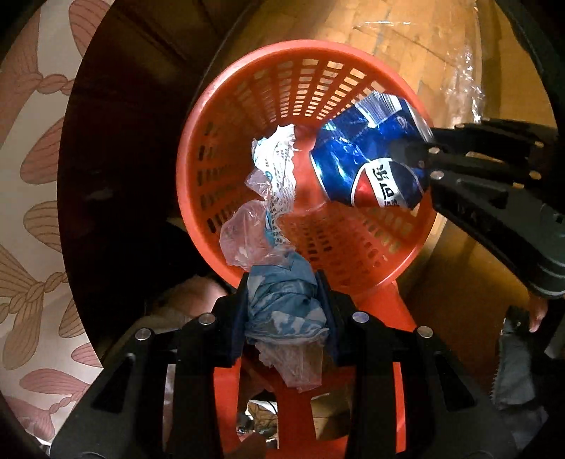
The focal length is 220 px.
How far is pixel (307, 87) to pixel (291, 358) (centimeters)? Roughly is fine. It's about 28 centimetres.
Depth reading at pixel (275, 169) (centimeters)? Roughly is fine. Estimated at 15 centimetres.
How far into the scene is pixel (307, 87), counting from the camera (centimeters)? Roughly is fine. Approximately 23 centimetres.
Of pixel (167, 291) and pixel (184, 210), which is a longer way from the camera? Pixel (167, 291) is more distant.
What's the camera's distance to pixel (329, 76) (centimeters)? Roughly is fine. Roughly 20 centimetres from the viewpoint.
